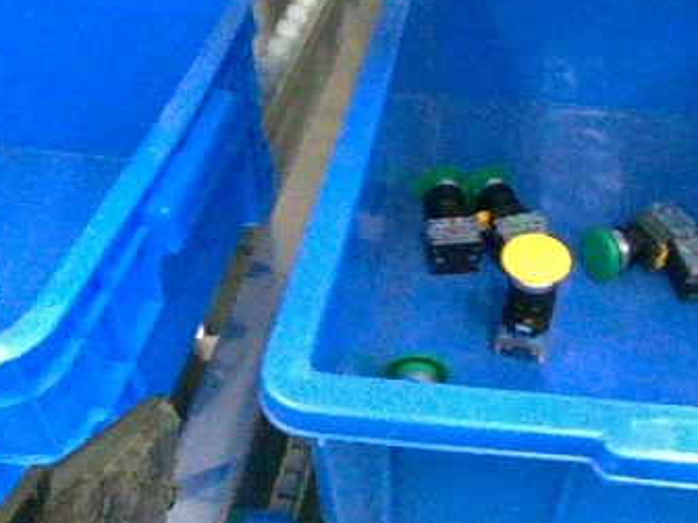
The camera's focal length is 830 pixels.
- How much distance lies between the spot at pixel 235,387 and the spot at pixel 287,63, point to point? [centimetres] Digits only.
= 33.3
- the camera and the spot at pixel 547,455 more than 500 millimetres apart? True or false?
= False.
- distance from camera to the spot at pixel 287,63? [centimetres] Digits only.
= 70.1
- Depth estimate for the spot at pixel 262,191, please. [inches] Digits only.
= 21.7
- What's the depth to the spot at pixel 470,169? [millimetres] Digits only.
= 655
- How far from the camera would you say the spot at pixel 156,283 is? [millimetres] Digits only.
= 409
